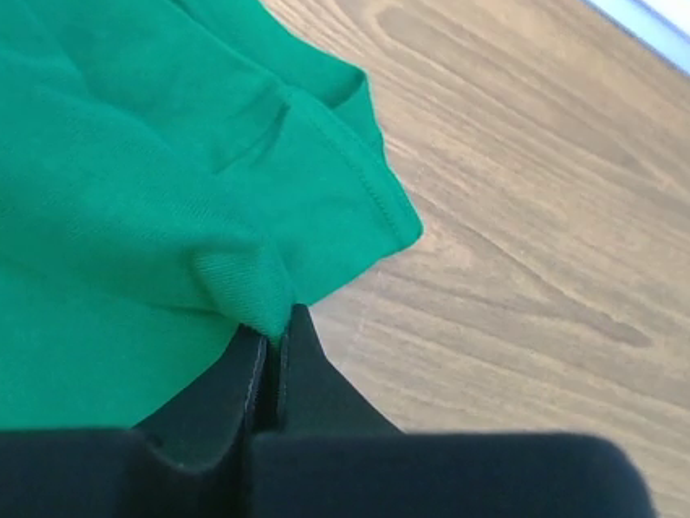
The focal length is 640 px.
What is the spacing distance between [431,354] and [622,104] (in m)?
0.156

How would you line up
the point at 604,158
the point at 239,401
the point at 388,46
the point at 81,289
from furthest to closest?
the point at 604,158, the point at 388,46, the point at 81,289, the point at 239,401

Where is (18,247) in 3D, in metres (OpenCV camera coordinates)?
(-0.095, -0.003, 0.181)

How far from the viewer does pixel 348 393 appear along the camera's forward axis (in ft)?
0.313

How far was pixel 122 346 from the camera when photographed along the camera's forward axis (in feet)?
0.661

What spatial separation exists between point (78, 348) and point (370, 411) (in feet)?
0.457

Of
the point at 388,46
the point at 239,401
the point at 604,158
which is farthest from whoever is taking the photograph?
the point at 604,158

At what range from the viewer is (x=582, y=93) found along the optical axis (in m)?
0.303

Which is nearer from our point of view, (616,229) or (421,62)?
(421,62)

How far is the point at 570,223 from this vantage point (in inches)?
11.78

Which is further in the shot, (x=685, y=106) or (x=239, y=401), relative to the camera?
(x=685, y=106)

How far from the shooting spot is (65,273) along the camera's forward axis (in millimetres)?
190

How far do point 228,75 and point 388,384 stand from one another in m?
0.135

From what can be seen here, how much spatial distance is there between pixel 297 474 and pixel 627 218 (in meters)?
0.313

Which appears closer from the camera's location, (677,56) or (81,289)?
(81,289)

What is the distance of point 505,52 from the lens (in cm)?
28.5

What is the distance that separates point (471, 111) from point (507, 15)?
0.160ft

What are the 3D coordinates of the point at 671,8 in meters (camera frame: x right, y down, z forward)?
(0.166, -0.128, 0.331)

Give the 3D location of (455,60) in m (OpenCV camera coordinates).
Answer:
(0.047, -0.085, 0.274)

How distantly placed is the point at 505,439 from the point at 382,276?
225mm

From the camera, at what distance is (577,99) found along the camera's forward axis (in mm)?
301

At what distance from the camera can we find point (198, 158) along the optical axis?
206 mm

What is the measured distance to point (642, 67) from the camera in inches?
12.54
